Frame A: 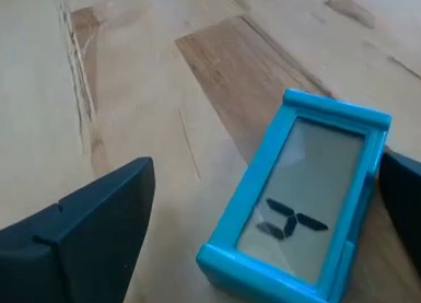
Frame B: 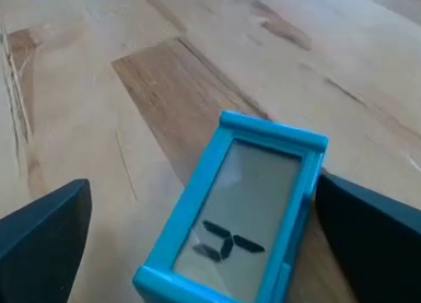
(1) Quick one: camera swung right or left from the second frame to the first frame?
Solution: left
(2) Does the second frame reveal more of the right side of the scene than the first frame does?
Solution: yes
